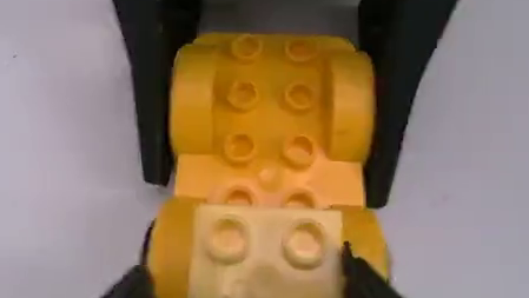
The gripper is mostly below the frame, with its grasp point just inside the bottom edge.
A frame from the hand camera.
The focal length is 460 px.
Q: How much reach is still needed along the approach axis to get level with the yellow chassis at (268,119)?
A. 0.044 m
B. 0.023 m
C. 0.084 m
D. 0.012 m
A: A
